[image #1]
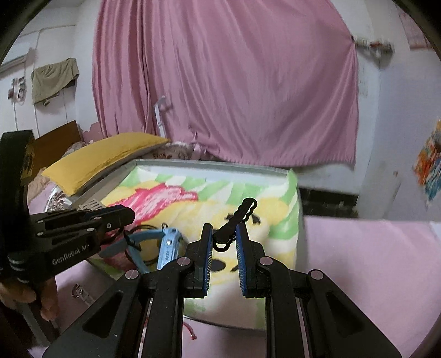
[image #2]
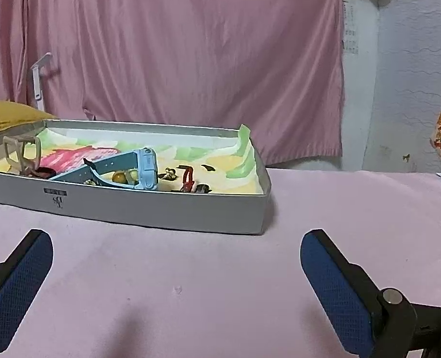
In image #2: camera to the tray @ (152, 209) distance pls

23.4 cm

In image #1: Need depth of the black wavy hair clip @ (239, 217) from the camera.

13.7 cm

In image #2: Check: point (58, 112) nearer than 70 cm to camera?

nope

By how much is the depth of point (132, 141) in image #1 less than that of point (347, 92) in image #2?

67.0 cm

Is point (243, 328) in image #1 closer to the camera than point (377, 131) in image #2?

yep

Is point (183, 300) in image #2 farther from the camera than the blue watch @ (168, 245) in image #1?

yep

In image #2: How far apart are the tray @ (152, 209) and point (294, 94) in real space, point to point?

126.2 cm

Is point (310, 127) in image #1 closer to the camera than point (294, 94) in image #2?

yep

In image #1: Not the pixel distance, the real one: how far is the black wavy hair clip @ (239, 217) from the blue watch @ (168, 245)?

6.6 cm

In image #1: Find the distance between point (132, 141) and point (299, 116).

103.2 cm

